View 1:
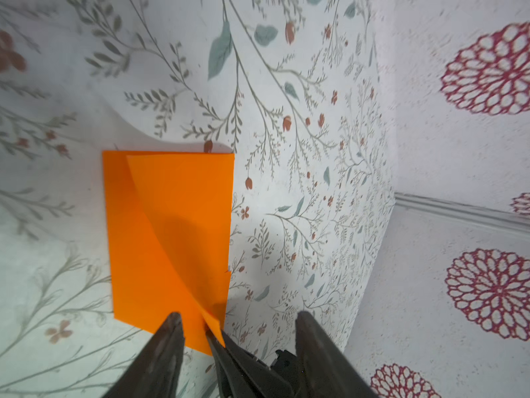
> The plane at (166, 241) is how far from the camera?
5.7 inches
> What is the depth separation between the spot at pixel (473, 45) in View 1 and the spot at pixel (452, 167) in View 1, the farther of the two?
9.6 inches
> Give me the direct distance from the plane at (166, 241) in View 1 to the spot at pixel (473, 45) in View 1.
20.1 inches
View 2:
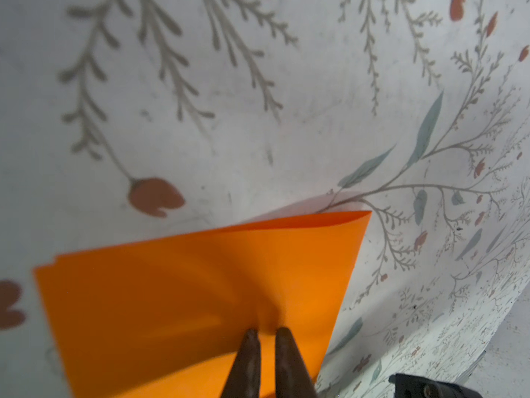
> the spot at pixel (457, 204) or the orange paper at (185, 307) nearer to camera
the orange paper at (185, 307)
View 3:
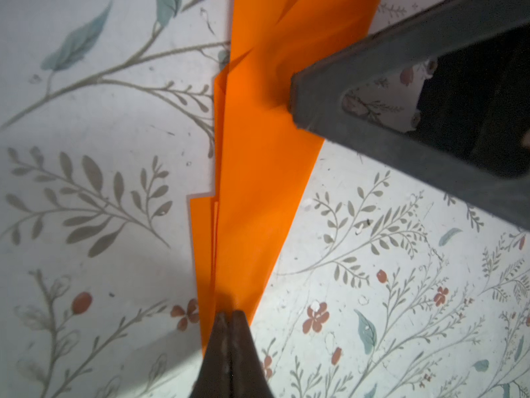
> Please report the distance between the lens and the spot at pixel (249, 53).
3.4 inches
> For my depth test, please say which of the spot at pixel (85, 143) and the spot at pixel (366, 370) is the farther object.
the spot at pixel (366, 370)
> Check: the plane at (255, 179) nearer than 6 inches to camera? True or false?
true
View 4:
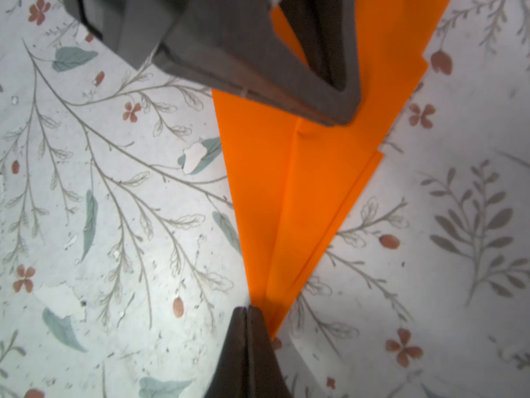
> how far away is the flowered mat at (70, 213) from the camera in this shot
4.5 inches
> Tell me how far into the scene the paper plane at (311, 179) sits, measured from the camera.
4.1 inches
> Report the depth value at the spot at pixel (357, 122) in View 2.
3.2 inches
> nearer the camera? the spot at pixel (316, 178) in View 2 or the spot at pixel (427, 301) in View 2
the spot at pixel (316, 178) in View 2
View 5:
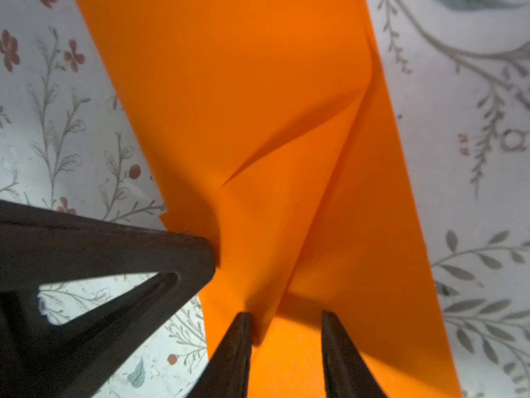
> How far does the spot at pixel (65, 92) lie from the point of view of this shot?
4.8 inches
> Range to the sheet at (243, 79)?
3.4 inches
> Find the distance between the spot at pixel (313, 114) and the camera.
3.1 inches
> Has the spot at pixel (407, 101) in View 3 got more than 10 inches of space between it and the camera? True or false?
false
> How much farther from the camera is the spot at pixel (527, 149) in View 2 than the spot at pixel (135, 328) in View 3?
3.6 inches
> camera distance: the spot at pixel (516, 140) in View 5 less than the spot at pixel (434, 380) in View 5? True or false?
true
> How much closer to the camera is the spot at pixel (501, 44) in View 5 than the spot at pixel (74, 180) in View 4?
2.4 inches
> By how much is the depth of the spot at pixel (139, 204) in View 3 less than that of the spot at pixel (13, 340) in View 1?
0.8 inches
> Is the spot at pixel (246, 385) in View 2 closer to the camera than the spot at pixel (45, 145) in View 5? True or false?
true
